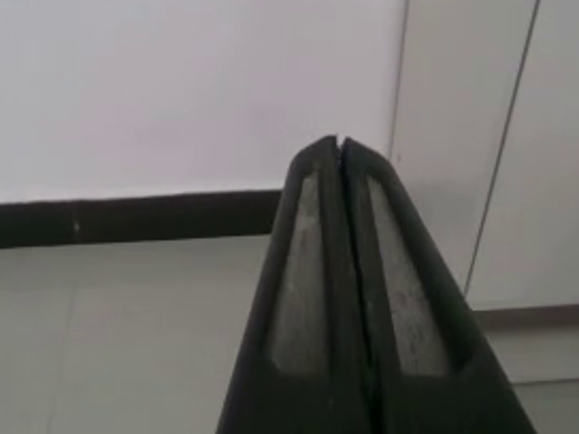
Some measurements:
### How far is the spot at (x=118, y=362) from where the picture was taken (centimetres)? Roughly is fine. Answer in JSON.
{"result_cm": 82}

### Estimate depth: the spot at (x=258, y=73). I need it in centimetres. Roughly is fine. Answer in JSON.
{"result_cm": 81}

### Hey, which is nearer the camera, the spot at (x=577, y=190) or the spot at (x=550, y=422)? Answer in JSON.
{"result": "spot at (x=577, y=190)"}

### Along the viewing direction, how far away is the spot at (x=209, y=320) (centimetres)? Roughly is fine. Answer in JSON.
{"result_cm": 87}

